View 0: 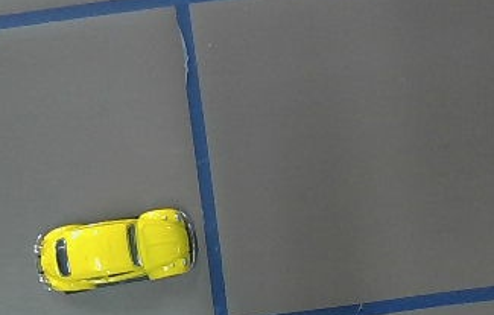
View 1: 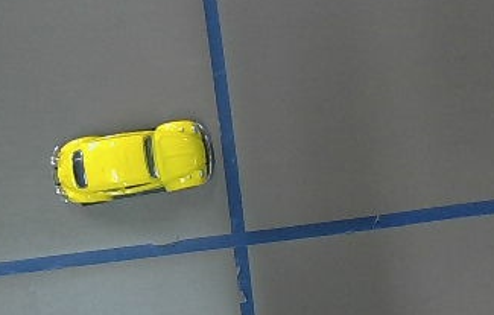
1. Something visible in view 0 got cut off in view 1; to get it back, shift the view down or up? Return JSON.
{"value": "up"}
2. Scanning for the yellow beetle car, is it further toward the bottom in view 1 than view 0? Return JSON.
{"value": "no"}
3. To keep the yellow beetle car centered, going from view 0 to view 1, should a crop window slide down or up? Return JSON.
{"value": "up"}
